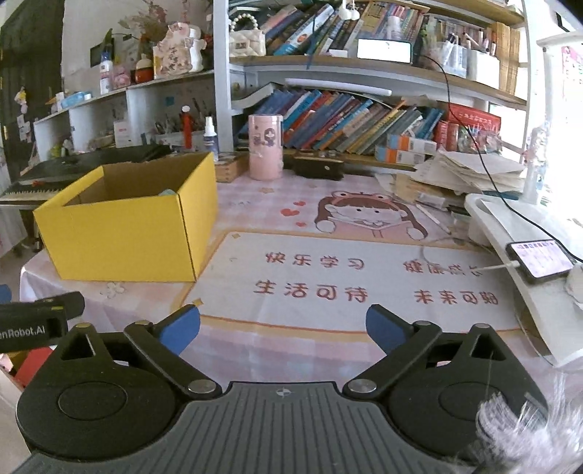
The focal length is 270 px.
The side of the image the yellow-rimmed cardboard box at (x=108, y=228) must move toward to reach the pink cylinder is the right.
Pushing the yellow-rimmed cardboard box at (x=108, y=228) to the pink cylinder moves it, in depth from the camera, farther
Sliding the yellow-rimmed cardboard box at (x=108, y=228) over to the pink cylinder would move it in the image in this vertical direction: up.
